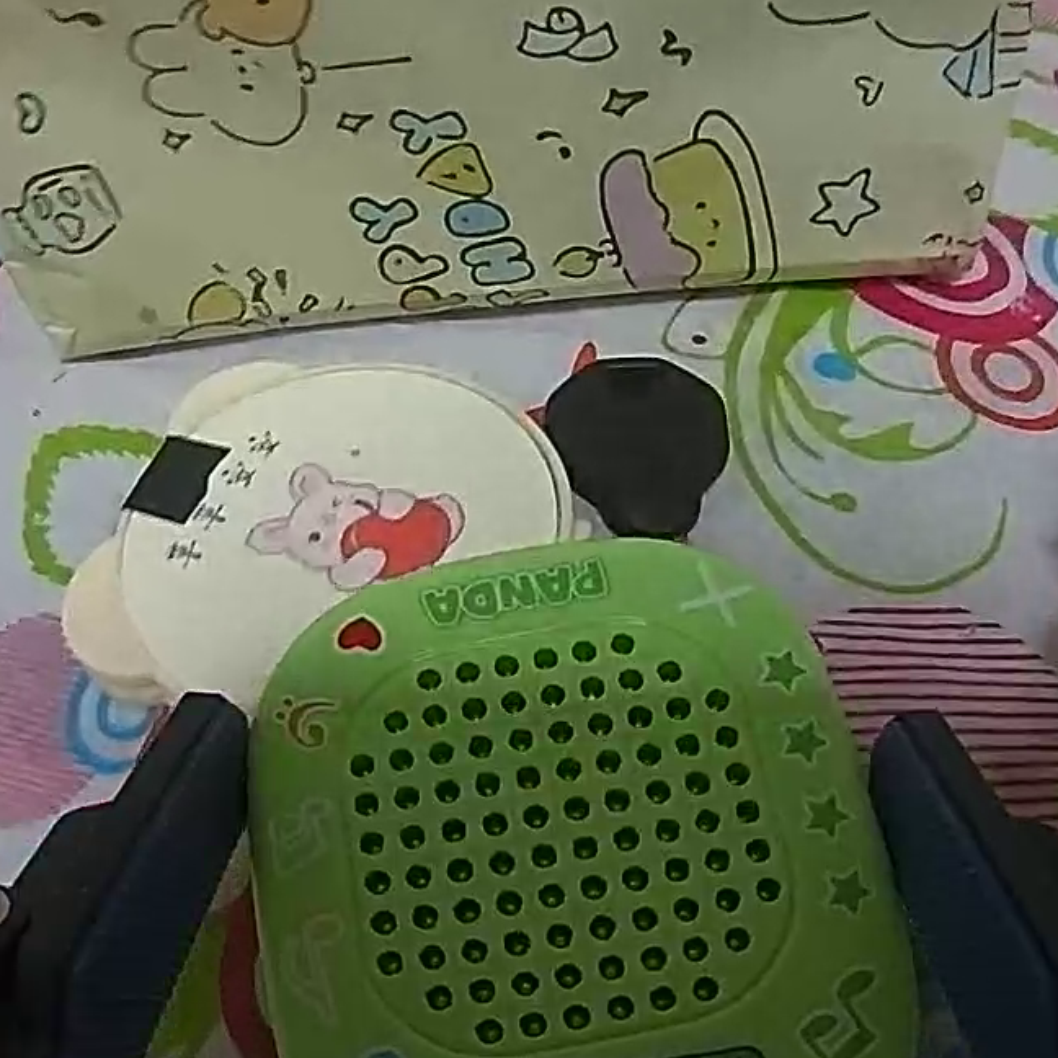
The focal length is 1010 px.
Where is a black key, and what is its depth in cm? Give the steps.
Position in the image: (640, 430)
Opposite edges: (549, 398), (712, 485)
Apparent span = √((712 - 549)² + (485 - 398)²) = 185 px
Real span ≈ 3.2 cm
Depth = focal length · real span / apparent span = 1010 · 3.2 / 185 = 17.5 cm
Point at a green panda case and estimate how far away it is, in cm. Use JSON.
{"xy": [578, 920], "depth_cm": 10.0}
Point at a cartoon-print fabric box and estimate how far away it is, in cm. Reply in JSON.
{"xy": [477, 57], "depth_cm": 15.1}
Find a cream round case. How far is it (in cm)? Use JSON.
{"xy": [332, 523], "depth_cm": 15.1}
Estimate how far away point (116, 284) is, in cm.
17.6
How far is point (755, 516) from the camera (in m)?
0.162
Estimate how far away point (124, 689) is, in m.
0.136
